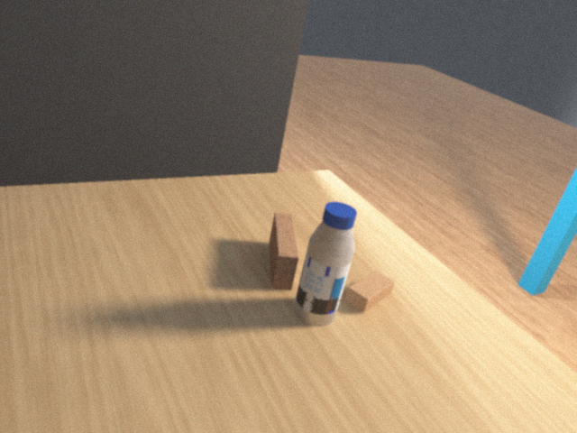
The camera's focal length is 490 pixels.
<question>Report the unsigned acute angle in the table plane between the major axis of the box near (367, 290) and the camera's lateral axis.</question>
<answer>48 deg</answer>
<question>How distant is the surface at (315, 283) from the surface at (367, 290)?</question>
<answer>8.4 centimeters</answer>
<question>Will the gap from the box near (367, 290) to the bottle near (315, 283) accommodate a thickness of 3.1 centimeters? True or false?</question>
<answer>false</answer>
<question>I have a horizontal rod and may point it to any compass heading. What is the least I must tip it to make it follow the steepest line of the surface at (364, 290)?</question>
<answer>1 deg</answer>
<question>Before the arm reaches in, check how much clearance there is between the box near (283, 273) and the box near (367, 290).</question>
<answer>5.8 centimeters</answer>
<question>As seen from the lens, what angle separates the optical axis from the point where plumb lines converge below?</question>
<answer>62 deg</answer>
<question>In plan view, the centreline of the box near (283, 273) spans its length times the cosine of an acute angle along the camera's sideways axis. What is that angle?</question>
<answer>86 deg</answer>
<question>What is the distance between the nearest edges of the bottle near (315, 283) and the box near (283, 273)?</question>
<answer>1.6 centimeters</answer>
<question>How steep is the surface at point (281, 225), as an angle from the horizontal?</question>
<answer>0 deg</answer>
